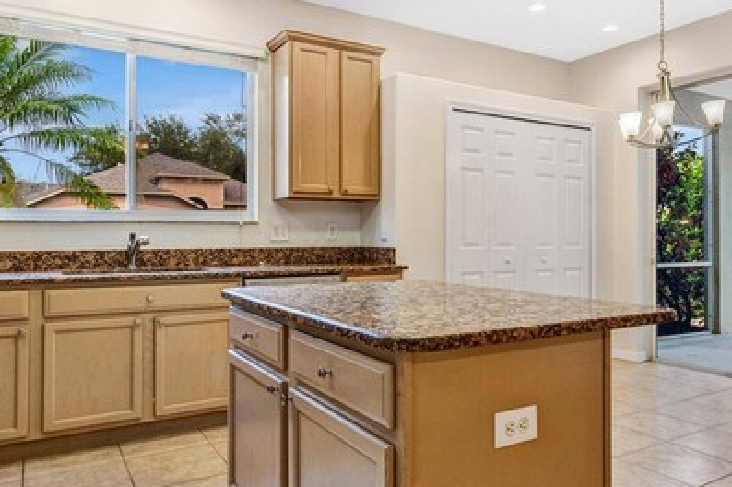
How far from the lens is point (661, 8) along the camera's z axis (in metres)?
4.41

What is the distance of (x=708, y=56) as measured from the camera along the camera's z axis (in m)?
4.63

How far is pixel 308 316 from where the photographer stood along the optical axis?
1668 millimetres

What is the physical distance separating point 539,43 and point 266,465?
15.1 ft

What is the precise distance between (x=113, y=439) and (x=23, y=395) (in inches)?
21.5

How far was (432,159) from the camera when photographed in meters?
4.45

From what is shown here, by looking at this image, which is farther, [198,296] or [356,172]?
[356,172]

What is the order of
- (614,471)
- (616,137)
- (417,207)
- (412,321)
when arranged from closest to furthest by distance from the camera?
1. (412,321)
2. (614,471)
3. (417,207)
4. (616,137)

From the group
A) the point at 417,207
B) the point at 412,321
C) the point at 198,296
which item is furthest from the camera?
the point at 417,207

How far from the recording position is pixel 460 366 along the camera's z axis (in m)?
1.36

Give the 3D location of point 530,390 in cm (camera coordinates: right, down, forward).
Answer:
(41, 36, 146)

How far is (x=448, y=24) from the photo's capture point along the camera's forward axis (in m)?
4.94

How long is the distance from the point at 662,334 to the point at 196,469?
4.29 meters

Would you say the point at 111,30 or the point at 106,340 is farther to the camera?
the point at 111,30

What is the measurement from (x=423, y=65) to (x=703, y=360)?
3.48 metres

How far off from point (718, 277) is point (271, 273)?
3.83m

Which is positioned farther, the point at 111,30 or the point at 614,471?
the point at 111,30

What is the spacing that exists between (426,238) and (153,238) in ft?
6.18

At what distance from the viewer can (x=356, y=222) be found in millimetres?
4791

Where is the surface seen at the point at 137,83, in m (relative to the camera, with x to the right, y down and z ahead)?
(-1.51, -1.06, 4.04)

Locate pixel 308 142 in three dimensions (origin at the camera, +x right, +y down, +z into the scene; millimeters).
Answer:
(-394, -708, 4219)

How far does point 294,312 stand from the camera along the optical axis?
5.77 feet

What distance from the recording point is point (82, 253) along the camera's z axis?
12.4ft
